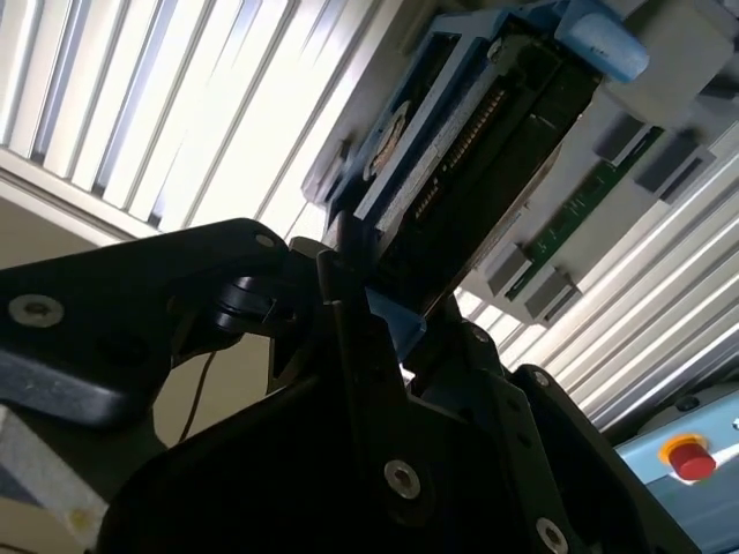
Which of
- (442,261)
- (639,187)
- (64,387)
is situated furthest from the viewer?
(639,187)

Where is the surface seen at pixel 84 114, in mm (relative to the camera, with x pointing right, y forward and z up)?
(-178, 284, 101)

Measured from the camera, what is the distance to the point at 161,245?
9.1cm

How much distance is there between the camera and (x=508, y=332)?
14.28 inches

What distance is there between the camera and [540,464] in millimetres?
80

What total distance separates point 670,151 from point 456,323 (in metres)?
0.24

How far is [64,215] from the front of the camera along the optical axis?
0.32 meters

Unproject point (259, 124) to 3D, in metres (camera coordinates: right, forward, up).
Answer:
(-0.069, 0.285, 0.095)

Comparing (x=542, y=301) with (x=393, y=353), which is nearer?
(x=393, y=353)

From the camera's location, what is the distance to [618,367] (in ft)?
1.25

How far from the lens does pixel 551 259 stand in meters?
0.32

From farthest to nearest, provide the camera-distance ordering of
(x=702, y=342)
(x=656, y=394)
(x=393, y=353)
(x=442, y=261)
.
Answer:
(x=656, y=394), (x=702, y=342), (x=442, y=261), (x=393, y=353)

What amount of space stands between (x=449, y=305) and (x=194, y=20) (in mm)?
232

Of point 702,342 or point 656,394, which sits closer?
point 702,342

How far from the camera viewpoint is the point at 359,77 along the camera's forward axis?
269mm

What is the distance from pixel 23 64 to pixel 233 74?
12.6cm

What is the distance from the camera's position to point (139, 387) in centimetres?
6.4

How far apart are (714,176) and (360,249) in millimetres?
288

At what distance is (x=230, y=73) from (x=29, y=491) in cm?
26.1

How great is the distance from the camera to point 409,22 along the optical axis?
255mm

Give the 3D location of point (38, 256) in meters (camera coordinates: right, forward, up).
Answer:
(-0.245, 0.336, 0.014)

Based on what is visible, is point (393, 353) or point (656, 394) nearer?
point (393, 353)

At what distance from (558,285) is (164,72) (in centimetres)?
28.8
